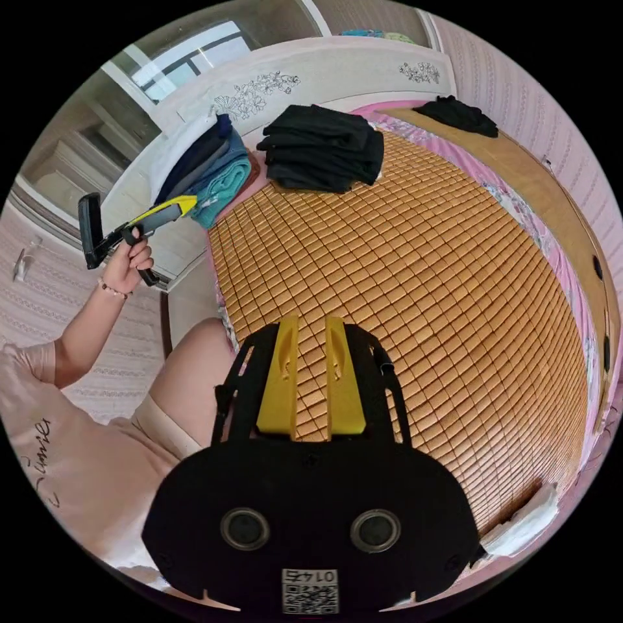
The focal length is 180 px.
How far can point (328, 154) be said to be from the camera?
422 mm

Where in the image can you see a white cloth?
(529, 519)
